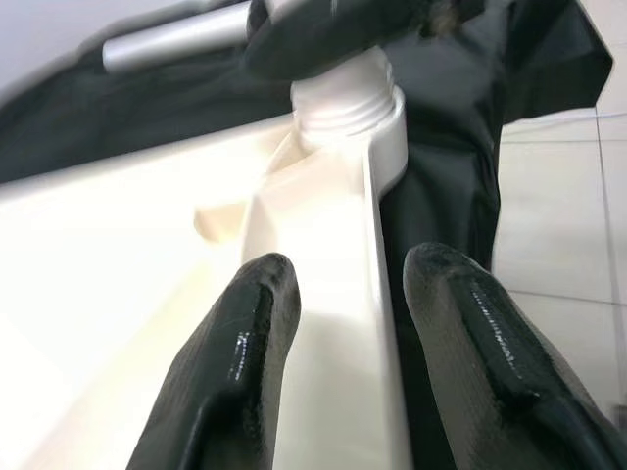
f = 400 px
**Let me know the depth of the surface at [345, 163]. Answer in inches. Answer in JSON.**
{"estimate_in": 7}

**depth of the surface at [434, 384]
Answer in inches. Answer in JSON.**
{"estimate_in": 3}

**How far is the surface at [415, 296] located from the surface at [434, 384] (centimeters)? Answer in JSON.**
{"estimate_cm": 2}

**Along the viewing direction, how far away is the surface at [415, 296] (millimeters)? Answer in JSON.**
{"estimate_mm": 93}

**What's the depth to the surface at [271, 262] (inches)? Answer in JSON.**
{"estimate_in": 3}

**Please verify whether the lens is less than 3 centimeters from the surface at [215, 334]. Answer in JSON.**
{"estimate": false}

